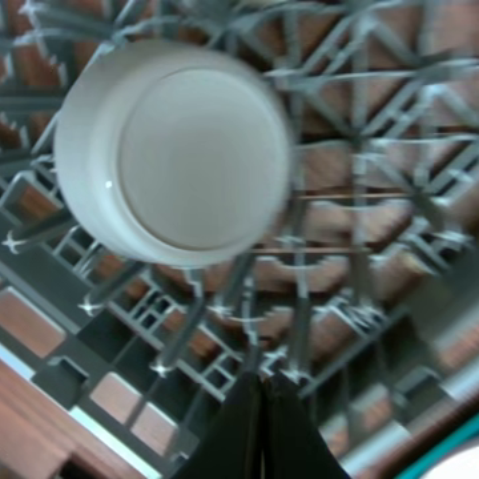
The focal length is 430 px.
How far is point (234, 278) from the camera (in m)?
0.289
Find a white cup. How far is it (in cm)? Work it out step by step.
Pixel: (176, 147)
Edge pixels: (56, 131), (291, 176)
Apparent span = √((291 - 56)² + (176 - 131)²) = 239 px
Actual span ≈ 11.3 cm
Depth = focal length · actual span / apparent span = 430 · 11.3 / 239 = 20.3 cm
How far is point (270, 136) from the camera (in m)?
0.211
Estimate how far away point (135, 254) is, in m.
0.213
